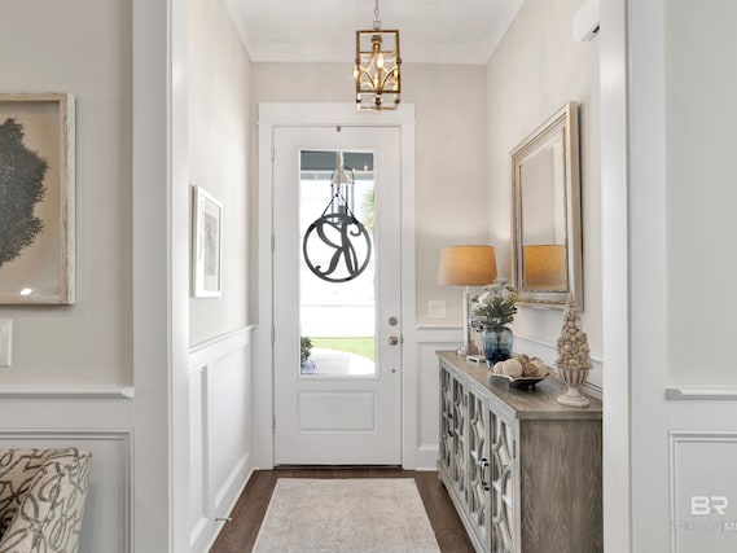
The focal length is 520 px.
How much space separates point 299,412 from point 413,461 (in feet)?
2.77

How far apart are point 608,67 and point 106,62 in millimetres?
1259

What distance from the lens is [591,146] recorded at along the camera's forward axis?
6.91ft

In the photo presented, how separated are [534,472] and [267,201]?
2.51 metres

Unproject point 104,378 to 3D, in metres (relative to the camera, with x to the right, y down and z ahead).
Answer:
(-0.66, 0.26, 1.30)

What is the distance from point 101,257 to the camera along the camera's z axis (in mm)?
1299

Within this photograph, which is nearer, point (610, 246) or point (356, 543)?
point (610, 246)

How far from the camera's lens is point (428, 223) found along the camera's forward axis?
360cm

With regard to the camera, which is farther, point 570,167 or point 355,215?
point 355,215

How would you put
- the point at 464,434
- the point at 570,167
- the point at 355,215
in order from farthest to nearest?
1. the point at 355,215
2. the point at 464,434
3. the point at 570,167

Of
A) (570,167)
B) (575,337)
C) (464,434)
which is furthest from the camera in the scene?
(464,434)

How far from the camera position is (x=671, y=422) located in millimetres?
1252

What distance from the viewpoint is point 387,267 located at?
11.8 feet

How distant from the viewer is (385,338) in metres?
3.60

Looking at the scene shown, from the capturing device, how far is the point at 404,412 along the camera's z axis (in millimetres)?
3569

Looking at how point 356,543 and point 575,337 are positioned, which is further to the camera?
point 356,543

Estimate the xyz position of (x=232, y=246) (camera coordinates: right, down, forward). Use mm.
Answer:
(-802, -175, 3077)

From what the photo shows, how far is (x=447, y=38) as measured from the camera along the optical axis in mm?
3475

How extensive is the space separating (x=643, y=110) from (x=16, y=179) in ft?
5.02

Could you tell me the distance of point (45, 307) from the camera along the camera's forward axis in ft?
4.25

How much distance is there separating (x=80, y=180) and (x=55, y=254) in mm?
195

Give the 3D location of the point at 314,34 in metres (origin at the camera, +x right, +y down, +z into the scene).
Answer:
(-0.35, -1.58, 3.40)

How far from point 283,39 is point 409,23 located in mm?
845
